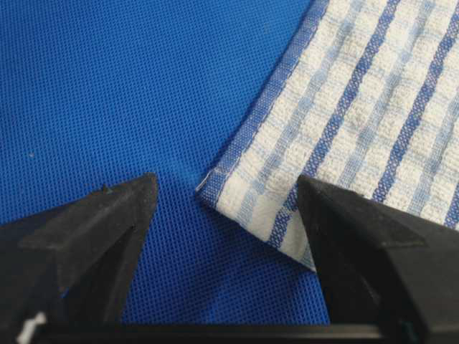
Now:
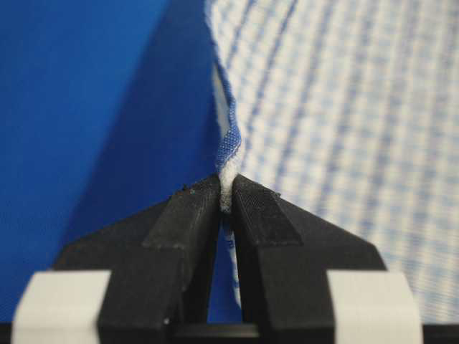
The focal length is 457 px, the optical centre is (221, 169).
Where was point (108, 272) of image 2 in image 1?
on the gripper
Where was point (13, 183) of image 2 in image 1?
[123, 72]
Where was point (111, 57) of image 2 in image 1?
out of view
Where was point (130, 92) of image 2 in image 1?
out of view
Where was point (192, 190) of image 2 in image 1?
on the gripper
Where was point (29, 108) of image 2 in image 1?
out of view
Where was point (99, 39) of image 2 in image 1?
out of view
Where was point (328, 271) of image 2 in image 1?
on the gripper
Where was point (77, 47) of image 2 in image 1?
out of view
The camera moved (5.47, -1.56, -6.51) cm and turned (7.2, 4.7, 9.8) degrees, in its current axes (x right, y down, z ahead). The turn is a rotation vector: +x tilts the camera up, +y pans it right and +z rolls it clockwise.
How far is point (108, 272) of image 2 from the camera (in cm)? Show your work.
Match in image 1: it moves with the camera, so can't triangulate
Depth: about 8.1 cm
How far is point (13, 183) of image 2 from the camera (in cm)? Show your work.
Match in image 1: (123, 72)
Lens distortion: small
With the camera's turn undone = (123, 72) rotated by (-7.2, -4.7, -9.8) degrees = (75, 150)
Parallax in x = 75 - 13 = 62 px
Pixels from centre = 75 - 221 = -146 px
Depth = (focal length * move right - pixels from centre * move ahead) / parallax = (457 * 5.47 - (-146) * (-6.51)) / 62 = (2499.79 - 950.46) / 62 = 1549.33 / 62 = 25.0 cm
